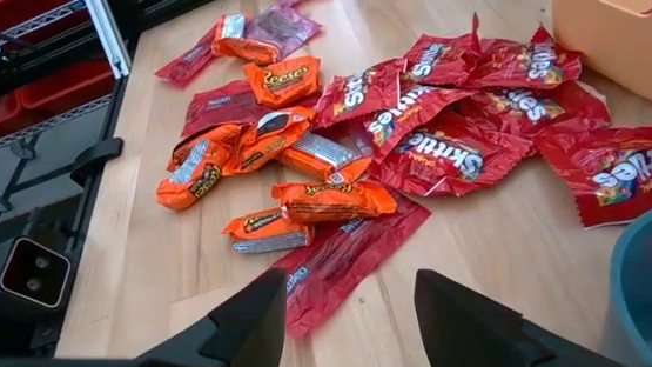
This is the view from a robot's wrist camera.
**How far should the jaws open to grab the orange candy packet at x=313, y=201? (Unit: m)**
Around 0.023 m across.

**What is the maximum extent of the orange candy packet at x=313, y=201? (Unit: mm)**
I'd guess 71 mm.

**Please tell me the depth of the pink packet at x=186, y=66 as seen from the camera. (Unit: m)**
Roughly 0.437 m from the viewpoint.

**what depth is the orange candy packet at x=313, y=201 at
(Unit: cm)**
22.9 cm from the camera.

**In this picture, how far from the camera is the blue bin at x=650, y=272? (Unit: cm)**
The depth is 14.0 cm.

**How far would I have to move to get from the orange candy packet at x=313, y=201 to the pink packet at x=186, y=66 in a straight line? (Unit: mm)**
Straight line: 302 mm.

